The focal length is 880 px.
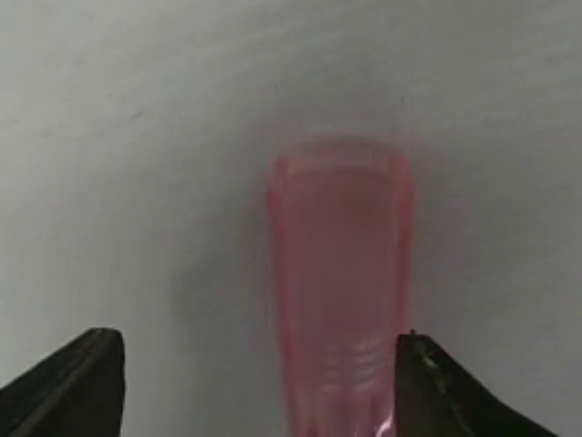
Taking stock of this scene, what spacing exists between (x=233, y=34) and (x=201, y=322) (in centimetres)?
6.1

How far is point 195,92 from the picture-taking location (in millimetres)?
163

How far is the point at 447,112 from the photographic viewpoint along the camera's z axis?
0.161 m

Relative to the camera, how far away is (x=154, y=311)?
0.184 m

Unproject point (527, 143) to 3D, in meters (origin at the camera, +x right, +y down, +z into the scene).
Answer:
(0.044, -0.014, 0.163)

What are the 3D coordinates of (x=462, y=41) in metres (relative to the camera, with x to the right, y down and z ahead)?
(0.030, -0.031, 0.156)

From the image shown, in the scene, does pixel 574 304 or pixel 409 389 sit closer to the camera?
pixel 409 389

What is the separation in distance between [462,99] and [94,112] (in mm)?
69

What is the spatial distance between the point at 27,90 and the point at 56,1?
1.8cm

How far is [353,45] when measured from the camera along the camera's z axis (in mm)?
158

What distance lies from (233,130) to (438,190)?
41 millimetres

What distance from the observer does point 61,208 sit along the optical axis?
0.577 ft

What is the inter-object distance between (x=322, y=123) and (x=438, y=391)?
2.64 inches

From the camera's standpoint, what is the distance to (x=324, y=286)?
16.9 centimetres

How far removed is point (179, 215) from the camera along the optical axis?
0.572ft

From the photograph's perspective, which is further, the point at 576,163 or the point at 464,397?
the point at 576,163

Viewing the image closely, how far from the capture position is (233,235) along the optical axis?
0.175 meters

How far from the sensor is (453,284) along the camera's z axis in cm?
17.6

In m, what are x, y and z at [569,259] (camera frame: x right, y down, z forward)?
(0.055, 0.008, 0.172)

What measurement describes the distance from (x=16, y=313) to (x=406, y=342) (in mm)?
92
